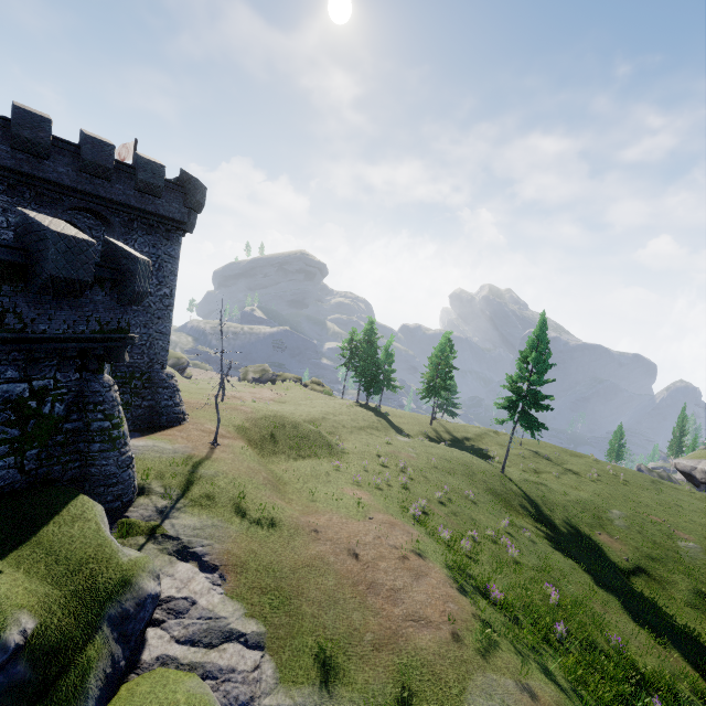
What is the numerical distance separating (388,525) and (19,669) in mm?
12905

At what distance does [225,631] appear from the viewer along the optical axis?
33.7 feet

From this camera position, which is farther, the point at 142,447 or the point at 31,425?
the point at 142,447

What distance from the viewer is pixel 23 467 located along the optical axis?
11.4 m

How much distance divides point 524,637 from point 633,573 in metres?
18.8

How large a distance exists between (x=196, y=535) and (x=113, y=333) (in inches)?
321

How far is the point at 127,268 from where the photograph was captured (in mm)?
12938

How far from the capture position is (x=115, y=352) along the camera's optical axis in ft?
44.7

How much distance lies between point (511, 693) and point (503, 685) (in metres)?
0.22

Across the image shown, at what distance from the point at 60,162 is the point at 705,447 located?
108 m

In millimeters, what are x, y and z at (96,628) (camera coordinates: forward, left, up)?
(8594, 6244, -6700)

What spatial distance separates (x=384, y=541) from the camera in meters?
15.3

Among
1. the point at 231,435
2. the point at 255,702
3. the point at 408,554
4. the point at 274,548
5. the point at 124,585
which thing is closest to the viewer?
the point at 255,702

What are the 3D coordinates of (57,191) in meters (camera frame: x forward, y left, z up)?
(17.78, 14.86, 8.14)

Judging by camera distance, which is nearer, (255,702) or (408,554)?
(255,702)

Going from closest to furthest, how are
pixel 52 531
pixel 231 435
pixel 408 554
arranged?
pixel 52 531 → pixel 408 554 → pixel 231 435

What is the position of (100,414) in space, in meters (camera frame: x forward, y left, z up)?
(13.06, 9.33, -2.27)

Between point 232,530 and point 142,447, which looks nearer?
point 232,530

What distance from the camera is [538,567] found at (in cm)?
1962

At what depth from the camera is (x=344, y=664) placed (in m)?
10.0

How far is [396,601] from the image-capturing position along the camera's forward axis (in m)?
11.9

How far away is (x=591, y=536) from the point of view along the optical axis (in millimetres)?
26031

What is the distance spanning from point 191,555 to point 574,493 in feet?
112
